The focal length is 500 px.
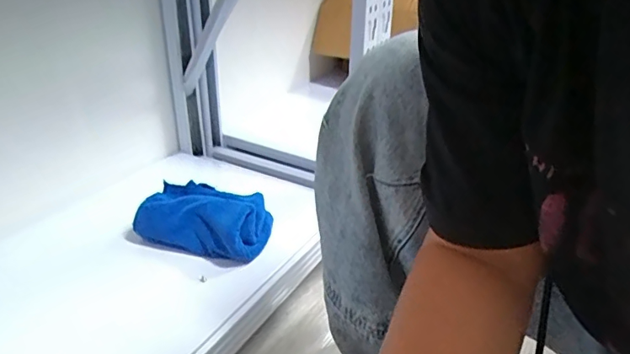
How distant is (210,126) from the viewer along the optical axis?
3.366 feet

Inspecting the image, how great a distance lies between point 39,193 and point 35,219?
0.043m

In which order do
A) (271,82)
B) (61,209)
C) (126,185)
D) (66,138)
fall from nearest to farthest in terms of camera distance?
1. (66,138)
2. (61,209)
3. (126,185)
4. (271,82)

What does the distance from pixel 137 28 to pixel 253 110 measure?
436 mm

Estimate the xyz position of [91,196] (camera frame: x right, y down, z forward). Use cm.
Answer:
(-38.1, 3.4, 84.6)

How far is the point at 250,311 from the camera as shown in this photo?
61.7 centimetres

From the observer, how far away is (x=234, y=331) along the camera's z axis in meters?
0.596

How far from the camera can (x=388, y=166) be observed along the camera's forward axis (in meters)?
0.409

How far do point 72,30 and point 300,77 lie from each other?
2.677 feet

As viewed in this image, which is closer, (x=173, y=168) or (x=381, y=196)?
(x=381, y=196)

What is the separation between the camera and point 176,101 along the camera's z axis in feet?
3.107

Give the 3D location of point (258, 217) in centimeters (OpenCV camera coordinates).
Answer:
(-8.0, 5.7, 69.7)

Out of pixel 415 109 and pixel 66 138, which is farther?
pixel 66 138

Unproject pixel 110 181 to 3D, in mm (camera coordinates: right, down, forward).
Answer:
(-355, 8, 862)

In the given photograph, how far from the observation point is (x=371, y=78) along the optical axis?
1.323 ft

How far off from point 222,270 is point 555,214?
0.476 m

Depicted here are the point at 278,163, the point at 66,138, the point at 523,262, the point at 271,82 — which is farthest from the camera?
the point at 271,82

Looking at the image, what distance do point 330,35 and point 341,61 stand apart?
10.6cm

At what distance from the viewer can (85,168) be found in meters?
0.798

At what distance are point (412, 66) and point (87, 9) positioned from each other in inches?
16.07

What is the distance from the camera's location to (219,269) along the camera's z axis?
0.667m

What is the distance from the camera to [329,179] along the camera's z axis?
46.7cm
